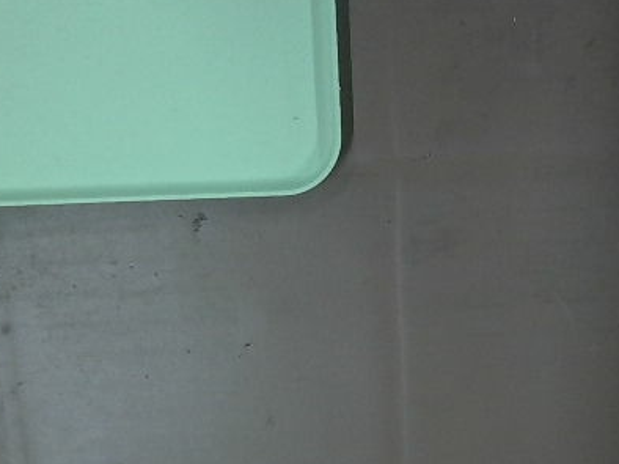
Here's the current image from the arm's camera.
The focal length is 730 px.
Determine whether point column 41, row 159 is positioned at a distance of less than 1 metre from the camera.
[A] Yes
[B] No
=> [A] Yes
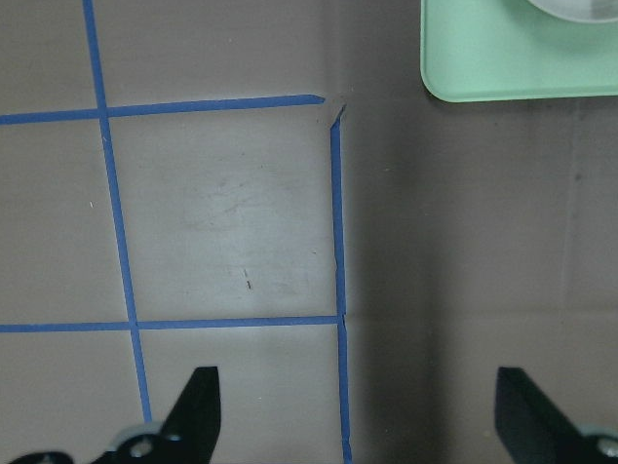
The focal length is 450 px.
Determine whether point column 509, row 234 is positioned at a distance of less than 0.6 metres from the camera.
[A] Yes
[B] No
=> [A] Yes
